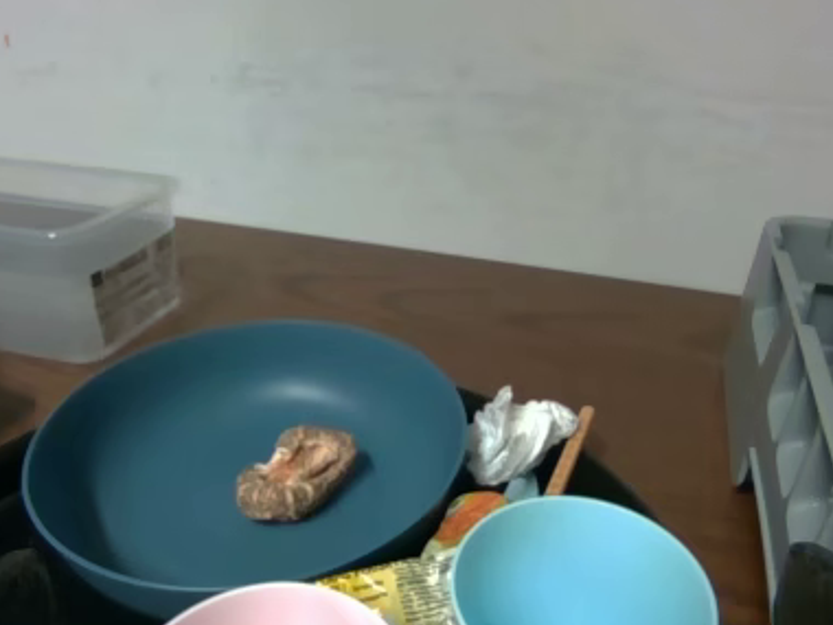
Which way should the blue plate @ (145, 446) slide to reach the nearer side edge of the photo, right or left? Left
If the arm reached for the image centre instead of the blue plate @ (145, 446), which way would it be off from the blue plate @ (145, 446), right or left? Right
